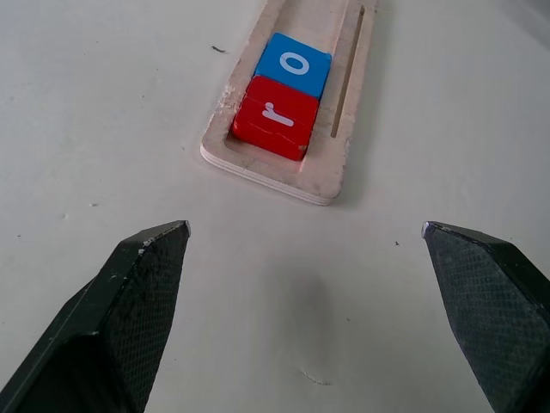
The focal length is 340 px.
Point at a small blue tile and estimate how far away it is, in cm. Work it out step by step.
Location: (289, 62)
Edge pixels: (264, 52), (326, 76)
Span in pixels = sqrt((326 - 264)**2 + (76 - 52)**2) = 66 px
True span ~ 3.3 cm
Depth = focal length * true span / span in pixels = 340 * 3.3 / 66 = 17.0 cm
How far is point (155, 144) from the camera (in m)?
0.142
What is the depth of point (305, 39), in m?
0.184
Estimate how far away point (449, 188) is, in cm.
17.1
